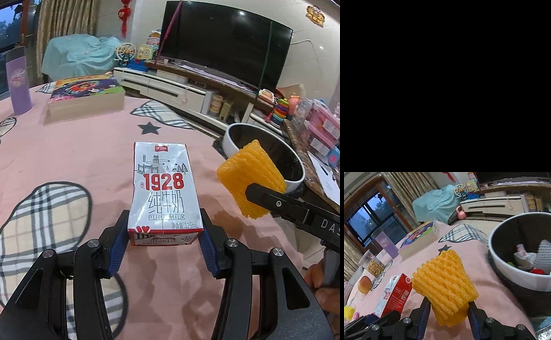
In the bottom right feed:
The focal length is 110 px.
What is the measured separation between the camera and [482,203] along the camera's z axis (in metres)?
1.405

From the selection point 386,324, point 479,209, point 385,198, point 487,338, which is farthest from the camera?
point 385,198

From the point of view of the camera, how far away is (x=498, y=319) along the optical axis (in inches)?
4.24

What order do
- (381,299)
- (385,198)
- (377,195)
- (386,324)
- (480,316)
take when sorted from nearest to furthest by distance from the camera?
(480,316), (386,324), (381,299), (385,198), (377,195)

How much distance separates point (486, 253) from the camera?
8.62 inches

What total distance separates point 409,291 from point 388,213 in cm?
412.3

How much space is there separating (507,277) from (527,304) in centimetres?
5.3

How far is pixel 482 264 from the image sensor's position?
7.53 inches

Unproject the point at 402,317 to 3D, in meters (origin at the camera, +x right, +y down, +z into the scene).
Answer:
(-0.099, 0.130, 0.193)

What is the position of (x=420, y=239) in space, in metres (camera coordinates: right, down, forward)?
(-0.103, -0.065, 0.406)

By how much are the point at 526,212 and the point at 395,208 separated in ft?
8.828

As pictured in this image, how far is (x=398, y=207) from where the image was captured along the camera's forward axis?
96.44 inches

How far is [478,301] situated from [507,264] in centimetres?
6.7

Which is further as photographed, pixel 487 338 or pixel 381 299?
pixel 381 299

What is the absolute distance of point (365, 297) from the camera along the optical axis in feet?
1.347

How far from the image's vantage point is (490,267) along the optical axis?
0.179 meters

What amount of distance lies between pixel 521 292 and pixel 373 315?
0.791 feet

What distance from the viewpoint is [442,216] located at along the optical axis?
182.9 cm

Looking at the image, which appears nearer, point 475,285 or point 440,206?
point 475,285

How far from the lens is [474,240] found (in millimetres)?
276

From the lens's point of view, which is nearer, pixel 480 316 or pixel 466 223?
pixel 480 316

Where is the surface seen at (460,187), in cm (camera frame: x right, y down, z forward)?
(22.8, -122.4, 165.7)

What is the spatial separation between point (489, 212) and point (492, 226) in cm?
26.6
